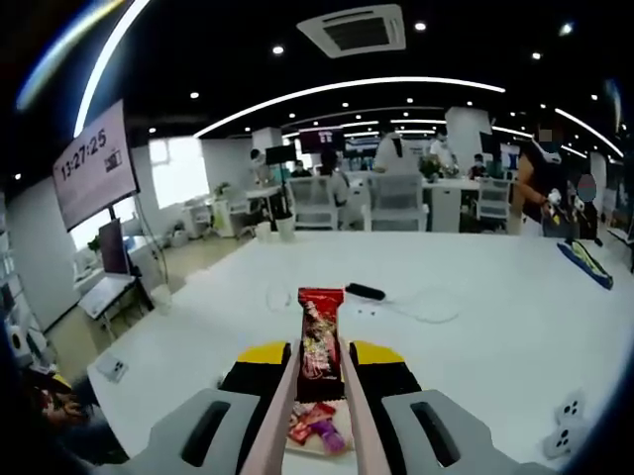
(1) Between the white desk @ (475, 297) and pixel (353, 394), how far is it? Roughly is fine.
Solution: About 2 ft.
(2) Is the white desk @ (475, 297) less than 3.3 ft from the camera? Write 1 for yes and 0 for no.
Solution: 1
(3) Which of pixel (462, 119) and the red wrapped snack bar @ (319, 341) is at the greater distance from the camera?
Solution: Pixel (462, 119).
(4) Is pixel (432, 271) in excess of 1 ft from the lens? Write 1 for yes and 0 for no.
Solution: 1
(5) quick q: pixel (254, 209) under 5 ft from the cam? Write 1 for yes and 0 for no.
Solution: 0
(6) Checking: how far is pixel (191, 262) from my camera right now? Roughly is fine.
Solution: About 10 ft.
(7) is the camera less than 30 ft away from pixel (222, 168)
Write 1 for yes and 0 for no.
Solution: 1
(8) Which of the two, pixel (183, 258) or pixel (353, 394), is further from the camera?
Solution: Pixel (183, 258).
